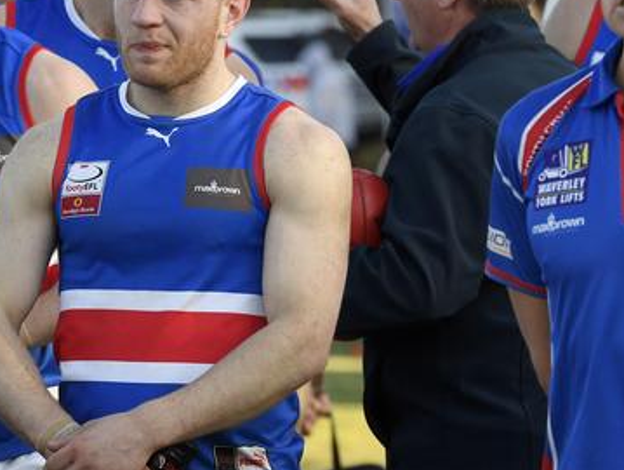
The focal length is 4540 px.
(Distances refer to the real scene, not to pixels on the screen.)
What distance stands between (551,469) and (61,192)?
1.34m

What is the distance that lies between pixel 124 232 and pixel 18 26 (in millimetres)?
3807

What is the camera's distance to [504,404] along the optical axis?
37.4ft

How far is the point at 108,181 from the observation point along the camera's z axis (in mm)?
9591

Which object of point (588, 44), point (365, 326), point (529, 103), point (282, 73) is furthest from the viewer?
point (282, 73)

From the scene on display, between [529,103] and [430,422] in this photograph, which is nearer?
[529,103]

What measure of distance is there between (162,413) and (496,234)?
2.68 feet

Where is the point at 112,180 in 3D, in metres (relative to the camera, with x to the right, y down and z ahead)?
(-0.42, -0.12, 9.59)

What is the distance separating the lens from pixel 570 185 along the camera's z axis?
8.83 metres

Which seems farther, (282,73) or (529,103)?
(282,73)

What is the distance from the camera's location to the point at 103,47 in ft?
42.3

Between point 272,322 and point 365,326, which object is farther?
point 365,326

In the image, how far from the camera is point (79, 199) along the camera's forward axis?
9639mm

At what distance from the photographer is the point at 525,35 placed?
11.9 metres

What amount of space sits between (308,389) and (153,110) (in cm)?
432

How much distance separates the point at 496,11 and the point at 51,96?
1.27m

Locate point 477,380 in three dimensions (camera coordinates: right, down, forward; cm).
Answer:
(41, 36, 1141)

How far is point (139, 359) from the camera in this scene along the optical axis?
9.49 m

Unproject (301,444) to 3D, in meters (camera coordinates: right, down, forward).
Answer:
(-0.02, 0.46, 10.05)

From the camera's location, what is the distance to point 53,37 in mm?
13016

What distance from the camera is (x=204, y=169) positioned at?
9.57 m

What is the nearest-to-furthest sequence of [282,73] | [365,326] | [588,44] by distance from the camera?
1. [365,326]
2. [588,44]
3. [282,73]

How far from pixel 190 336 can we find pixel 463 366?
204cm
